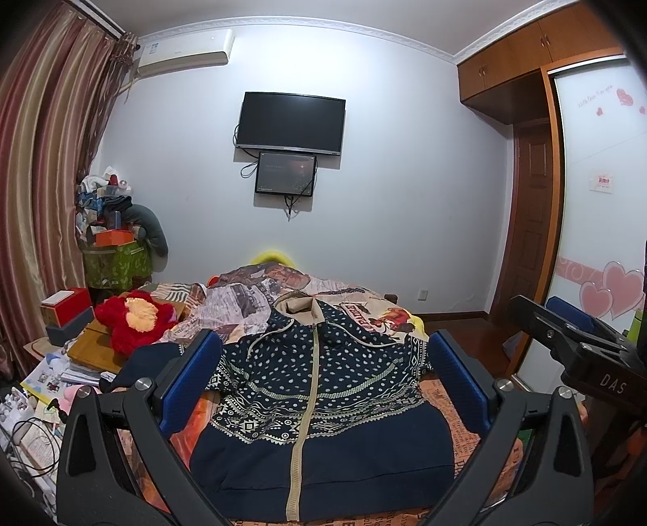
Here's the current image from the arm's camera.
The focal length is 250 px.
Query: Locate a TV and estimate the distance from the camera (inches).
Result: (291, 121), 60 inches
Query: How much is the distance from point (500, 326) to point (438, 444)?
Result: 88 inches
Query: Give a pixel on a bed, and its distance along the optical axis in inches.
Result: (364, 308), 35 inches
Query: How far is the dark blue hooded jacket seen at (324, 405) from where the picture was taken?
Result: 16 inches
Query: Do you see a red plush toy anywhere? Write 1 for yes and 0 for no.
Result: 1
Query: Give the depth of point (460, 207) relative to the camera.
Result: 75 inches
